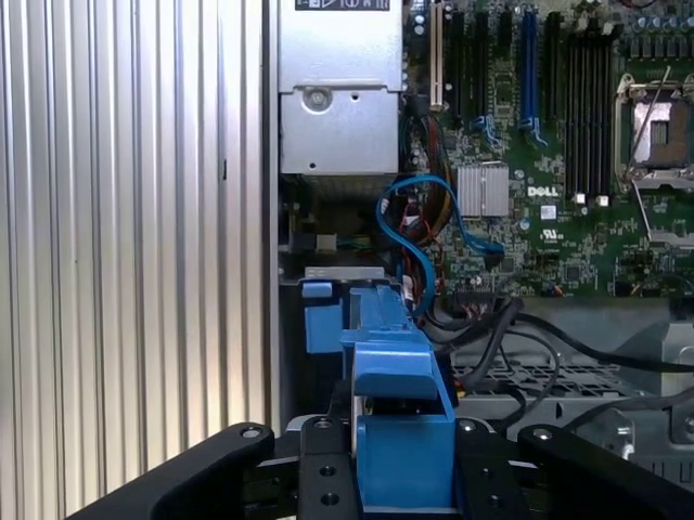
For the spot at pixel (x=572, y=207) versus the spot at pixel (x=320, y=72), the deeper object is the spot at pixel (x=572, y=207).
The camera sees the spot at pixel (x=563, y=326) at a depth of 389 mm.
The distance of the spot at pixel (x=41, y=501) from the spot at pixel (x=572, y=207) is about 544 mm.
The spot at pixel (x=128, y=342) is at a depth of 385 mm.
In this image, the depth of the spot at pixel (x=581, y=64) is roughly 363 mm.
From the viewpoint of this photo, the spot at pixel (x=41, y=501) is 387 mm away.
